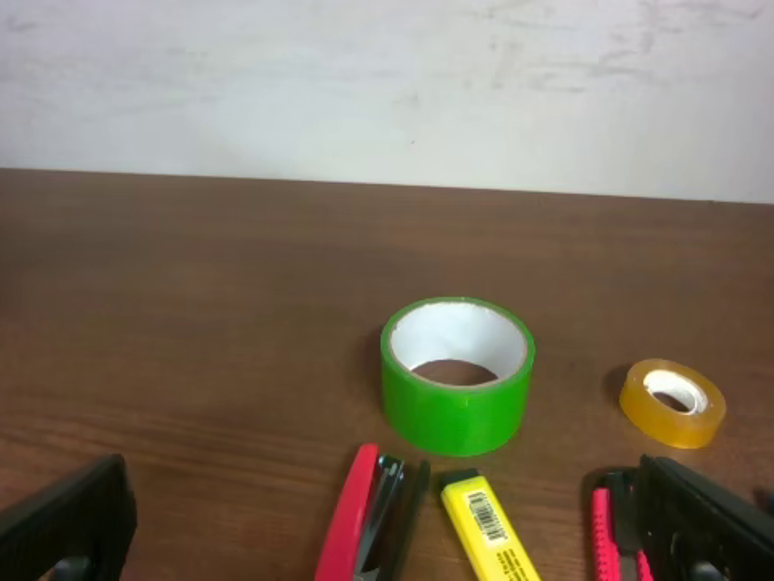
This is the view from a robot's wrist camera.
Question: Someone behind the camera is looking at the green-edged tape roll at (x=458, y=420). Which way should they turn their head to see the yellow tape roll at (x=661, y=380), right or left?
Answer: right

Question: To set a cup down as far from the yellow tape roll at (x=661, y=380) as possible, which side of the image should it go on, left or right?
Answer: left

